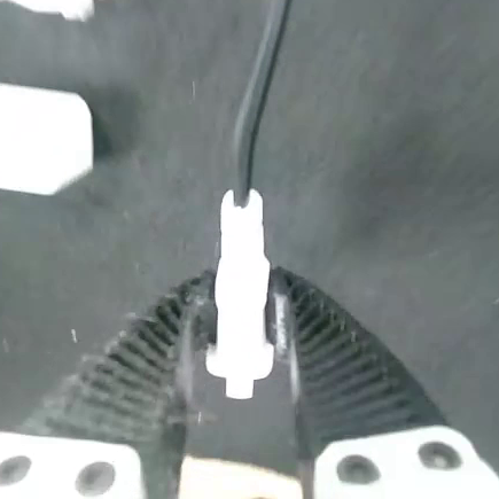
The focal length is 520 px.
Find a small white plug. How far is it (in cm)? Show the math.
Pixel: (243, 291)
Endpoints: (215, 294), (266, 294)
Span in pixels = 266 − 215 = 51 px
True span ≈ 1.2 cm
Depth = focal length × true span ÷ span in pixels = 520 × 1.2 ÷ 51 = 12.2 cm
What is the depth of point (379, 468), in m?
0.073
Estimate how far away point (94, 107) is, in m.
0.160
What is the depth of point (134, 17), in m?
0.150
